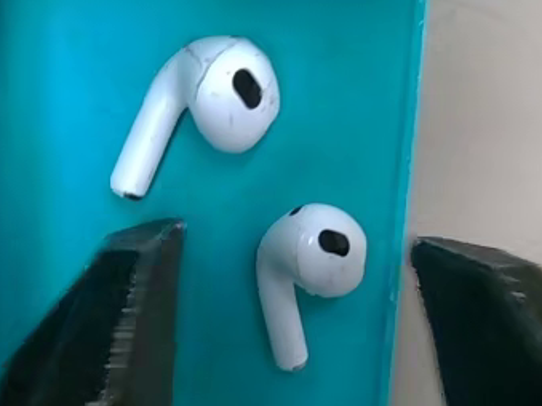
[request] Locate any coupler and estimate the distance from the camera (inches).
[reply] not in this picture
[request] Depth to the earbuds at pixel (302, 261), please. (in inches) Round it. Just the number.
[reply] 4
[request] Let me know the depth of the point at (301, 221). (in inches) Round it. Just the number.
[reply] 4
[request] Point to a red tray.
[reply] no red tray in view
